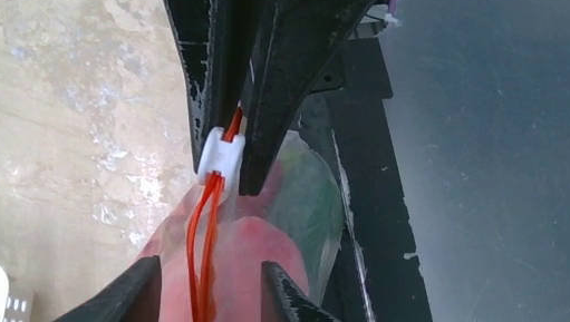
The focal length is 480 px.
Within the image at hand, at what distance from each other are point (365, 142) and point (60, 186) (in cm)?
27.1

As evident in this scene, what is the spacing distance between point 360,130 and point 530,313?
0.665 feet

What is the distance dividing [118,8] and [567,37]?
1.450ft

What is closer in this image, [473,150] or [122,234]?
[122,234]

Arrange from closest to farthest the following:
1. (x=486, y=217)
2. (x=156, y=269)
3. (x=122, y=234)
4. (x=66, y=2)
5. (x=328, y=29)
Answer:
(x=328, y=29)
(x=156, y=269)
(x=122, y=234)
(x=486, y=217)
(x=66, y=2)

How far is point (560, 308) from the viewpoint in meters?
0.405

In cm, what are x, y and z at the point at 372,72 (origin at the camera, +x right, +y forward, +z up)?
(8.0, 46.7, 8.2)

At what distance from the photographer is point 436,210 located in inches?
16.70

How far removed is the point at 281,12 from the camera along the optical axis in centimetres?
9.4

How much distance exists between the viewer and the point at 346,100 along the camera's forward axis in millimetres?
453

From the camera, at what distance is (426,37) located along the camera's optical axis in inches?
19.26

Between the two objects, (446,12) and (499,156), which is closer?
(499,156)

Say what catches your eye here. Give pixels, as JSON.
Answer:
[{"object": "zipper strips", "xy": [201, 255]}]

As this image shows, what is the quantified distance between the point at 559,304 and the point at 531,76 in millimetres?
212

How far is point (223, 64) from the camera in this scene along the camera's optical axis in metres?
0.112

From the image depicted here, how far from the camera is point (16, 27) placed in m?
0.455

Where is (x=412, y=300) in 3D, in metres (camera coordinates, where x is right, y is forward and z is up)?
(0.101, 0.393, -0.112)

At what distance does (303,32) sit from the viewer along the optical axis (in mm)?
98
